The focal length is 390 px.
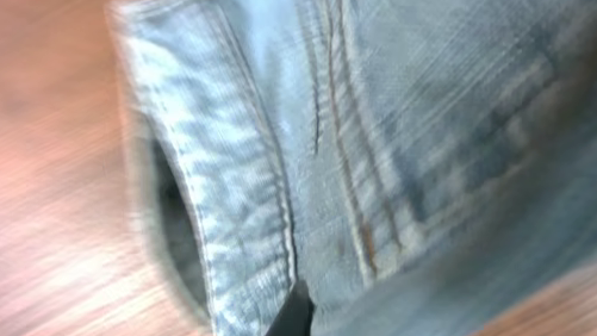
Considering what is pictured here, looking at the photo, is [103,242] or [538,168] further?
[103,242]

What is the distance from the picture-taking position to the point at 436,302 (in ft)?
0.696

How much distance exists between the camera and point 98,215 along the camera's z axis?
24.2 cm

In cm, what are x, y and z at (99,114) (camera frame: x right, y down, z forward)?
(-12.5, -3.3, 25.4)

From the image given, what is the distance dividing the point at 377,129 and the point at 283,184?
67 mm

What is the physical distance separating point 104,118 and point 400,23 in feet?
0.650

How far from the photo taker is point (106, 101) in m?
0.255

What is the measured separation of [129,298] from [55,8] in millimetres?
197

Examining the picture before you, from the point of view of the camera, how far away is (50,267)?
23.9 cm

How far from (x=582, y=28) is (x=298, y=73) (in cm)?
18.1

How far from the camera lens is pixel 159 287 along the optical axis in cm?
23.0

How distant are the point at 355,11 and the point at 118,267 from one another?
0.698ft

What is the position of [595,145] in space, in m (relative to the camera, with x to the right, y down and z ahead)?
(0.175, -0.013, 0.212)

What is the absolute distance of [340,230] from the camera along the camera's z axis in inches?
8.92

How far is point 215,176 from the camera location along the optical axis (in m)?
0.229

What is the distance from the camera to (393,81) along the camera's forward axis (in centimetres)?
23.9

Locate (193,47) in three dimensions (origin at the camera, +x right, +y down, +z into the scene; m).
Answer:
(-0.065, -0.076, 0.248)

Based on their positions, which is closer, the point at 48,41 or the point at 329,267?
the point at 329,267

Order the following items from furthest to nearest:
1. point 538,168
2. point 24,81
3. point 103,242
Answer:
point 24,81
point 103,242
point 538,168

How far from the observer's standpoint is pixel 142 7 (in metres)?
0.260

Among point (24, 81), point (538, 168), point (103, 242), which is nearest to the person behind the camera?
point (538, 168)

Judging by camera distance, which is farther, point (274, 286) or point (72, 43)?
point (72, 43)
